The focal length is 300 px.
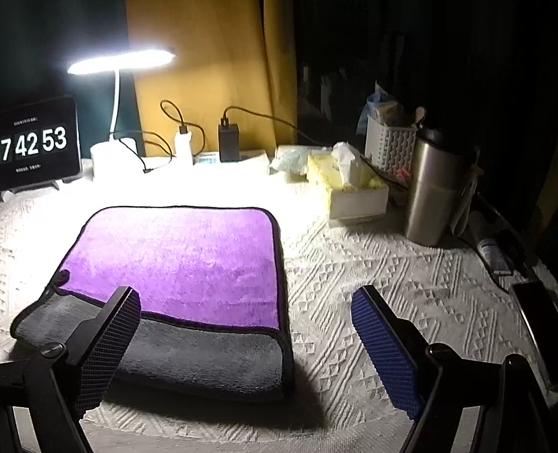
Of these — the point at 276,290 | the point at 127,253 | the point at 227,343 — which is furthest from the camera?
the point at 127,253

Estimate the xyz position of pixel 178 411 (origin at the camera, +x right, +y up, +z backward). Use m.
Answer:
(-0.083, -0.166, -0.221)

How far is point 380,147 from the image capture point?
0.546m

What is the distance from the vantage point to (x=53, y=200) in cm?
46.0

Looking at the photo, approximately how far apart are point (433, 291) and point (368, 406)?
0.577ft

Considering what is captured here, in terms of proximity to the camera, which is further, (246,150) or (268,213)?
(246,150)

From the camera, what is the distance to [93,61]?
0.974ft

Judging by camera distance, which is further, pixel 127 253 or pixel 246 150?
pixel 246 150

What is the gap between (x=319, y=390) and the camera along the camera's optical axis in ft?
0.817

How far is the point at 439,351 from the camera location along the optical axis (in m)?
0.076

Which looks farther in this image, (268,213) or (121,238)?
(268,213)

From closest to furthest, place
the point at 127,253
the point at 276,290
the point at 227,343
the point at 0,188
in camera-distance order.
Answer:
the point at 227,343 < the point at 276,290 < the point at 127,253 < the point at 0,188

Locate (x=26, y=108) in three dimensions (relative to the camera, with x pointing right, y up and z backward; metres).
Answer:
(-0.538, 0.246, -0.446)

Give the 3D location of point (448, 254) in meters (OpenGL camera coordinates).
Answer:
(0.255, -0.046, -0.404)

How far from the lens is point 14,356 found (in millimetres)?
214

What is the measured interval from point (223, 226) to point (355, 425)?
323mm

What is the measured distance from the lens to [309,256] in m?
0.403

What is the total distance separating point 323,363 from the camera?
27.3cm

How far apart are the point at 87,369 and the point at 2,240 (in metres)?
0.500

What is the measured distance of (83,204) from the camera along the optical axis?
1.519ft

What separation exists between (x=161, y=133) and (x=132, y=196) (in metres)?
0.168

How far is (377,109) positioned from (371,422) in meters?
0.502

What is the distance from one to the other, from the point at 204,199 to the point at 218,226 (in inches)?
3.43
